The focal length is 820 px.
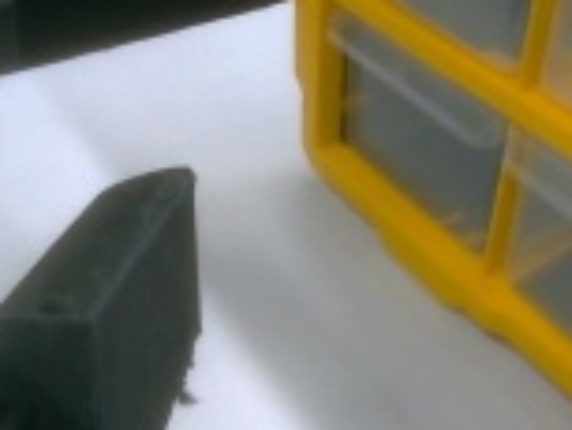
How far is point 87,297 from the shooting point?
0.072m

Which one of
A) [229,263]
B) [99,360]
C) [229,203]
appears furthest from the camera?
[229,203]

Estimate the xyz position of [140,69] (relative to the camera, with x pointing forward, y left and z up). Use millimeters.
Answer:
(531, 93, 95)

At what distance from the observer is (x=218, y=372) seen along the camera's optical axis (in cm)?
34.6

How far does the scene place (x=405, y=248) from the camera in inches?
15.10

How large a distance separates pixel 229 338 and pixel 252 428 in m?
0.047

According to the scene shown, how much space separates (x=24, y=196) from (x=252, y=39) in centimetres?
20.7

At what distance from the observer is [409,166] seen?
0.387 metres

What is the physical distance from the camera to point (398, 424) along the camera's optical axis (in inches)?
12.79

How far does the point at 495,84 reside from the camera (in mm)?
302

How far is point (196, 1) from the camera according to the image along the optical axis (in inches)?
26.18

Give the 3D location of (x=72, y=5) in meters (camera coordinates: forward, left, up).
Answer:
(0.633, 0.162, 0.161)

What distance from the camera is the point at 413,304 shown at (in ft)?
1.226

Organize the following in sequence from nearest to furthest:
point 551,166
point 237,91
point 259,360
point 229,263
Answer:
1. point 551,166
2. point 259,360
3. point 229,263
4. point 237,91

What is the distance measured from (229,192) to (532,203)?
174 mm

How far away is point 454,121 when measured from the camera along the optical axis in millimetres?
321

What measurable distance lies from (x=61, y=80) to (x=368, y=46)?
237mm

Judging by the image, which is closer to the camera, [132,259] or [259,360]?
[132,259]

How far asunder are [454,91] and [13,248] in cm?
22.3

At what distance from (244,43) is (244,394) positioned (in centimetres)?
29.3

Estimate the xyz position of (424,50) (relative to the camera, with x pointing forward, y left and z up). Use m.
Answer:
(0.331, -0.058, 0.068)

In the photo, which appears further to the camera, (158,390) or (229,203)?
(229,203)

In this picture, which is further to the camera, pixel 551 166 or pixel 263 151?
pixel 263 151
